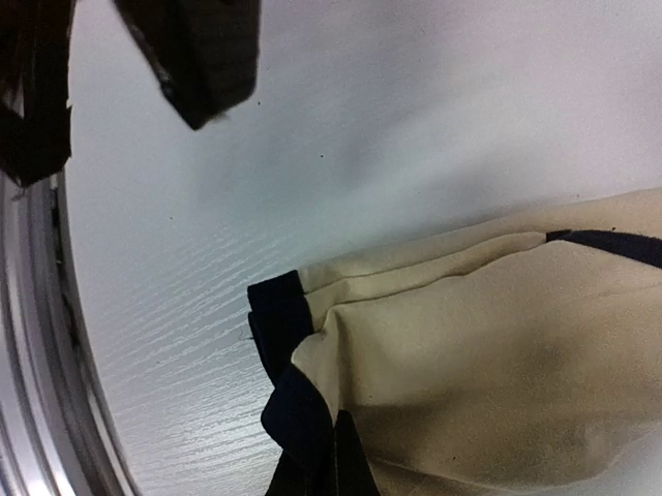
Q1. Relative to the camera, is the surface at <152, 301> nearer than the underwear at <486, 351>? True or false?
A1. false

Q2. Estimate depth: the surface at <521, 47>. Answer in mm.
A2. 117 mm

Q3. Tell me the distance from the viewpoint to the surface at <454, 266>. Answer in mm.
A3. 99 mm

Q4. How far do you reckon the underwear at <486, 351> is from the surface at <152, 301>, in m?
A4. 0.114 m

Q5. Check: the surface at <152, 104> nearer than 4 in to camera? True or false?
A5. false

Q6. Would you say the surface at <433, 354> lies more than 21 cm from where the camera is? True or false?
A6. false

